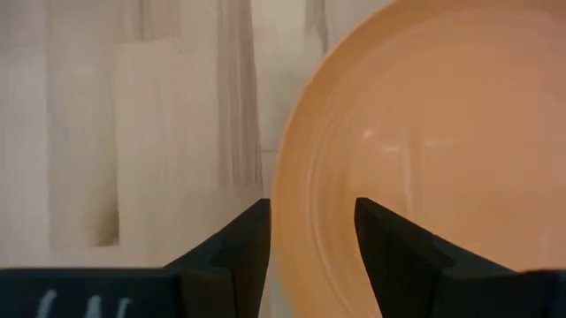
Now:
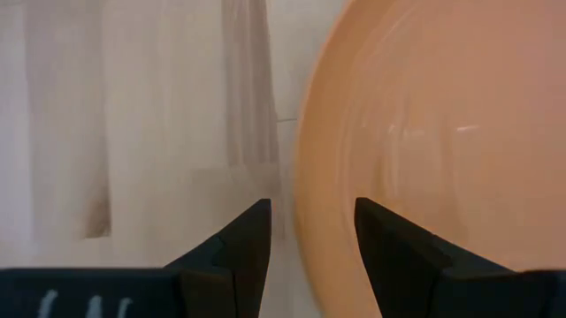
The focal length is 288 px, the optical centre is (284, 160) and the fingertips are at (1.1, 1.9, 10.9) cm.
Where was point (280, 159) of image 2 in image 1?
[264, 182]
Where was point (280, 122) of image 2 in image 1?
[264, 152]
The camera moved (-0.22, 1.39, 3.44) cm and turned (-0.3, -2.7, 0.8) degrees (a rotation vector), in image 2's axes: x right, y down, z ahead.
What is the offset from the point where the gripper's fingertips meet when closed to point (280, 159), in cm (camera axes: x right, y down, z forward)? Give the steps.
Match in image 1: (264, 182)
Lens distortion: small
Corrected for the turn = (264, 182) rotated by (0.3, 2.7, -0.8) degrees = (278, 181)
Disparity in y = 181 - 159 = 22 px
Pixels from centre = 181 - 160 = 21 px
Depth = (focal length × move down - pixels from centre × move ahead) / disparity = (288 × 1.39 - 21 × 3.44) / 22 = (400.32 - 72.24) / 22 = 328.08 / 22 = 14.9 cm
Right of the camera = (x - centre x) × depth / focal length = (280 - 284) × 14.9 / 288 = -0.2 cm
Down from the camera = (y - centre y) × depth / focal length = (159 - 160) × 14.9 / 288 = -0.1 cm
Offset = (right, down, depth) - fingertips = (-0.2, -0.1, 14.9) - (1.1, 1.9, 10.9) = (-1.3, -2.0, 4.0) cm
If I closed now, would that point be between the fingertips? no
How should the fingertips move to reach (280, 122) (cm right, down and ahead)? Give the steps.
Match in image 1: (264, 152)
Lens distortion: small
Corrected for the turn = (264, 152) rotated by (0.3, 2.7, -0.8) degrees = (277, 151)
Disparity in y = 151 - 122 = 29 px
Pixels from centre = 151 - 160 = -9 px
Depth = (focal length × move down - pixels from centre × move ahead) / disparity = (288 × 1.39 - (-9) × 3.44) / 29 = (400.32 - (-30.96)) / 29 = 431.28 / 29 = 14.9 cm
Right of the camera = (x - centre x) × depth / focal length = (280 - 284) × 14.9 / 288 = -0.2 cm
Down from the camera = (y - centre y) × depth / focal length = (122 - 160) × 14.9 / 288 = -2.0 cm
Offset = (right, down, depth) - fingertips = (-0.2, -2.0, 14.9) - (1.1, 1.9, 10.9) = (-1.3, -3.9, 4.0) cm
If I closed now, would that point be between the fingertips? no
